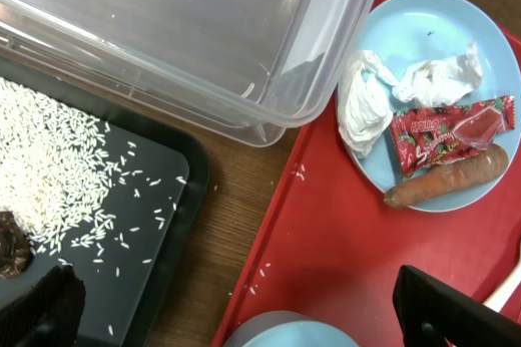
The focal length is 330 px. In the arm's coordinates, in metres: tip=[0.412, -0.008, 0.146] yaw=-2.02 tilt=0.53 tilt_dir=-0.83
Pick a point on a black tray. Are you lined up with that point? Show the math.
Black tray: at (163, 242)
Where the gripper would land: (196, 223)
Offset right in the image ~ -0.022 m
Offset up in the image ~ -0.016 m
Image right, in the arm's axes = (cos(yaw), sin(yaw)) = (cos(-2.02), sin(-2.02)) = (-0.434, -0.901)
Image up, in the arm's axes = (-sin(yaw), cos(yaw)) = (0.901, -0.434)
Move = offset right * image right + offset up * image up = -0.022 * (-0.434, -0.901) + (-0.016) * (0.901, -0.434) = (-0.005, 0.027) m
Target = tip + move = (0.412, -0.008) + (-0.005, 0.027) = (0.407, 0.019) m
Distance to move = sqrt((-0.005)**2 + 0.027**2) = 0.027 m
Lined up (within 0.02 m)? 0.027 >= 0.02, so no
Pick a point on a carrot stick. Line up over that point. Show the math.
Carrot stick: at (449, 177)
Where the gripper would land: (196, 223)
Offset right in the image ~ 0.194 m
Offset up in the image ~ 0.035 m
Image right, in the arm's axes = (cos(yaw), sin(yaw)) = (cos(-2.02), sin(-2.02)) = (-0.434, -0.901)
Image up, in the arm's axes = (-sin(yaw), cos(yaw)) = (0.901, -0.434)
Move = offset right * image right + offset up * image up = 0.194 * (-0.434, -0.901) + 0.035 * (0.901, -0.434) = (-0.053, -0.190) m
Target = tip + move = (0.412, -0.008) + (-0.053, -0.190) = (0.359, -0.198) m
Distance to move = sqrt((-0.053)**2 + (-0.190)**2) = 0.197 m
Already lined up (within 0.02 m)? 0.197 >= 0.02, so no
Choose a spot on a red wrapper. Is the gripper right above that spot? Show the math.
Red wrapper: at (449, 131)
Where the gripper would land: (196, 223)
Offset right in the image ~ 0.202 m
Offset up in the image ~ 0.071 m
Image right, in the arm's axes = (cos(yaw), sin(yaw)) = (cos(-2.02), sin(-2.02)) = (-0.434, -0.901)
Image up, in the arm's axes = (-sin(yaw), cos(yaw)) = (0.901, -0.434)
Move = offset right * image right + offset up * image up = 0.202 * (-0.434, -0.901) + 0.071 * (0.901, -0.434) = (-0.024, -0.213) m
Target = tip + move = (0.412, -0.008) + (-0.024, -0.213) = (0.388, -0.221) m
Distance to move = sqrt((-0.024)**2 + (-0.213)**2) = 0.214 m
Lined up (within 0.02 m)? 0.214 >= 0.02, so no
